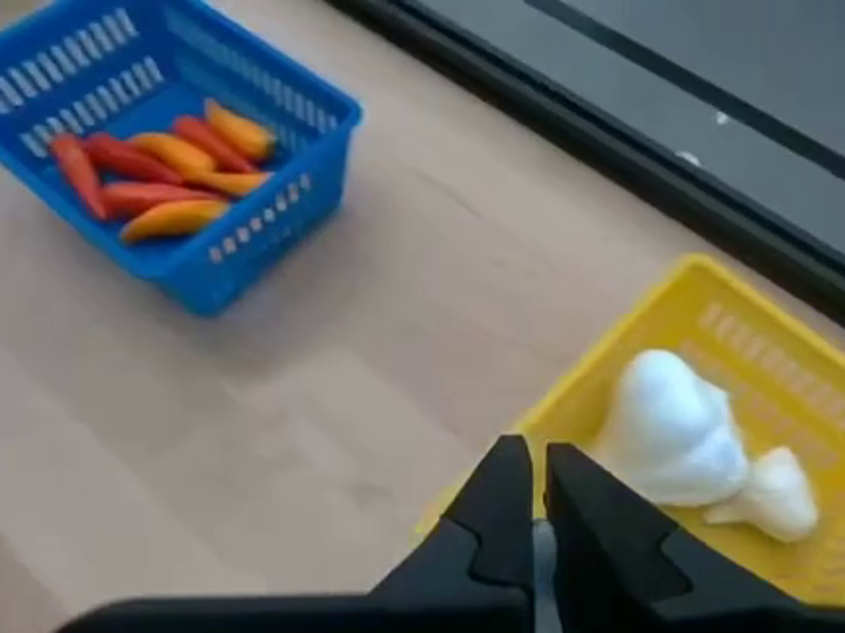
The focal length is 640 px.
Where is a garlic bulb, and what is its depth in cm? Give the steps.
Position in the image: (775, 506)
Endpoints: (747, 484), (802, 537)
Span in the image = sqrt((802 - 747)^2 + (537 - 484)^2) = 76 px
Actual span ≈ 2.9 cm
Depth = focal length * actual span / span in the image = 640 * 2.9 / 76 = 24.4 cm
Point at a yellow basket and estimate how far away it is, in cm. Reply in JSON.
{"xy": [814, 404], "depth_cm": 23.9}
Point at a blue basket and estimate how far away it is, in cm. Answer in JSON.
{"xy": [104, 65], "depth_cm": 31.0}
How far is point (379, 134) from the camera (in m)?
0.34
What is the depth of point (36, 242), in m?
0.30
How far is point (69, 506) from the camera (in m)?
0.24
